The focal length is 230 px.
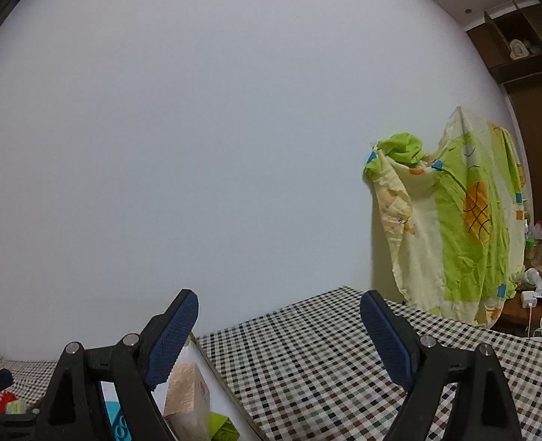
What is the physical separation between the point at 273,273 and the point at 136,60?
52.4 cm

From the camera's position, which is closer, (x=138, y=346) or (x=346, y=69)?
(x=138, y=346)

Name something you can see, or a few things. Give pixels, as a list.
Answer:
- half-hidden green block [221,434]

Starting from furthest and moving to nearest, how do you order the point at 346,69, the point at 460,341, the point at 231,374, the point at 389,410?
the point at 346,69
the point at 231,374
the point at 460,341
the point at 389,410

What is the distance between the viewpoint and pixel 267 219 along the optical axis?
432mm

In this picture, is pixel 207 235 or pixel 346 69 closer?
pixel 207 235

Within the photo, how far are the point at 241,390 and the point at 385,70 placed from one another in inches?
33.17

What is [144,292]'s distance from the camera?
13.97 inches

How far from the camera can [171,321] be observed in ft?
0.26

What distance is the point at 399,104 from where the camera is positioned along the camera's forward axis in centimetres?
55.5

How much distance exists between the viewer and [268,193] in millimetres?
432

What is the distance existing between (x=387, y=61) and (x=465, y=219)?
543mm

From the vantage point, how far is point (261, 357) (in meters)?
0.29

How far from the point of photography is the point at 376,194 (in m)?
0.52

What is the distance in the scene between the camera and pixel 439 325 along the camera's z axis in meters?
0.23

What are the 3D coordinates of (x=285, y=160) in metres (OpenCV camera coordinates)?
(0.029, -0.118, 0.443)

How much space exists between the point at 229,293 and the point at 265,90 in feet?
1.34

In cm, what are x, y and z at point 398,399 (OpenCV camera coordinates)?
(12.4, 17.4, 14.8)
